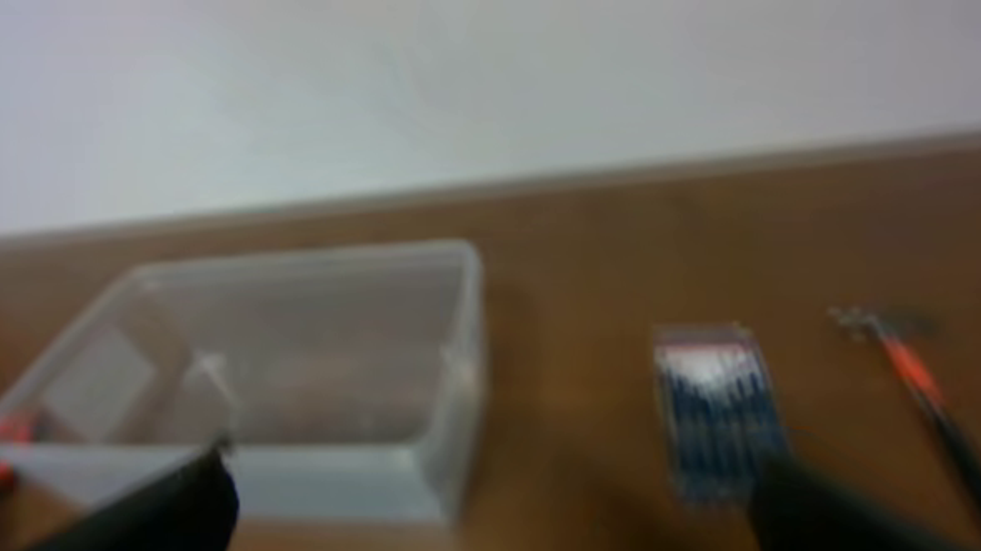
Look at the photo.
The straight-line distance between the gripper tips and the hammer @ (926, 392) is 0.385 m.
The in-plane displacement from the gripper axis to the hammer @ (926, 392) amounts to 0.285 m right and 0.130 m down.
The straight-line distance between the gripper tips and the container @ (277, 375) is 0.420 m.
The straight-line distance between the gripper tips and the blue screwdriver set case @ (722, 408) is 0.315 m.
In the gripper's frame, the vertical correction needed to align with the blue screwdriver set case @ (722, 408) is 0.149 m down.
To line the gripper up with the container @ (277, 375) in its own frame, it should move 0.187 m left and 0.187 m down.
